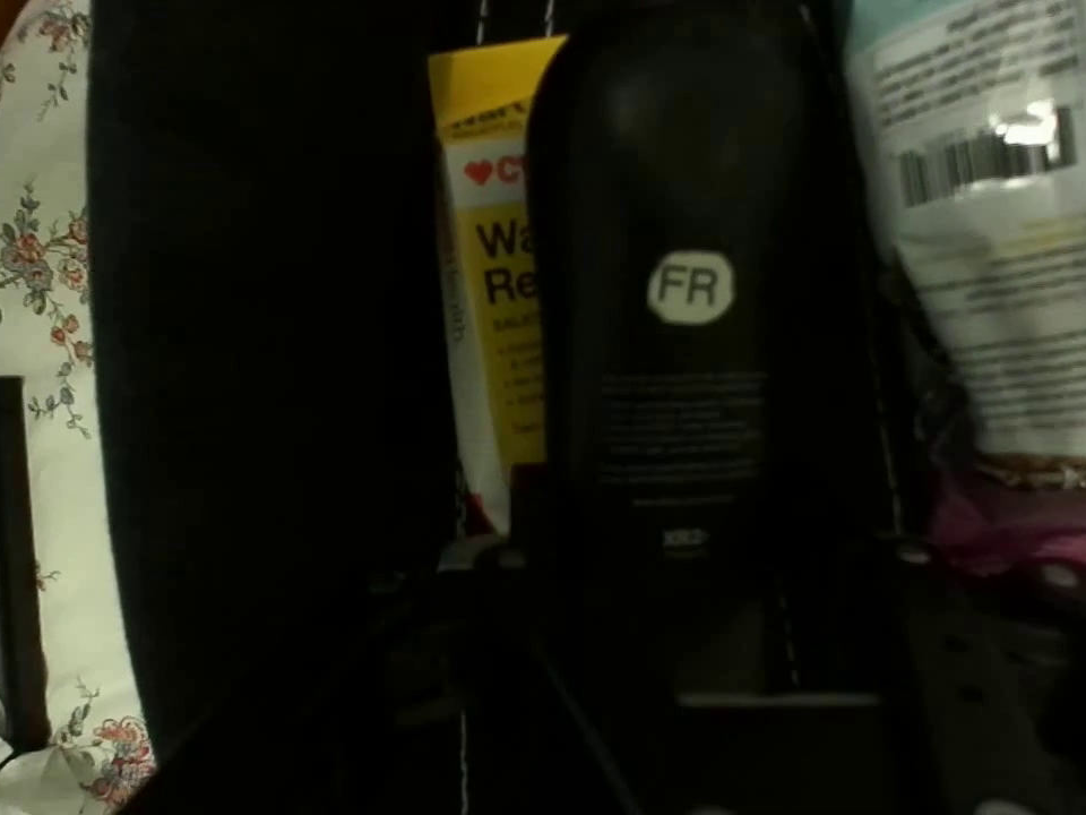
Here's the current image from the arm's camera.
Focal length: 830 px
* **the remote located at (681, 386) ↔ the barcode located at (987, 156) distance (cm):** 5.6
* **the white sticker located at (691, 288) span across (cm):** 1.4
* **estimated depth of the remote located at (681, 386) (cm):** 13.8
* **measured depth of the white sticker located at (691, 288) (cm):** 13.4
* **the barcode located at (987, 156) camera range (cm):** 12.4
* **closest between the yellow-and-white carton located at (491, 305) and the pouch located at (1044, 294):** pouch
